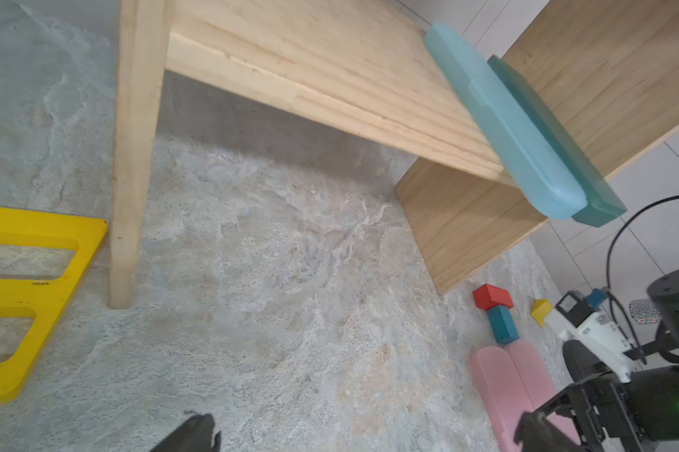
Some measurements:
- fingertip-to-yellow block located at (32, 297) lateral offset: left: 22.0 centimetres
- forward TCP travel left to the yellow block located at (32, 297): 11.2 centimetres
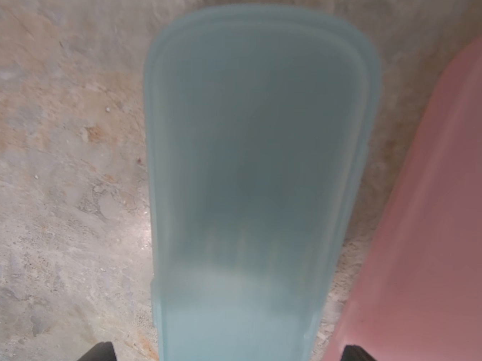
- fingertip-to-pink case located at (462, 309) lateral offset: right: 9.9 centimetres
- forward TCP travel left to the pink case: 1.3 centimetres
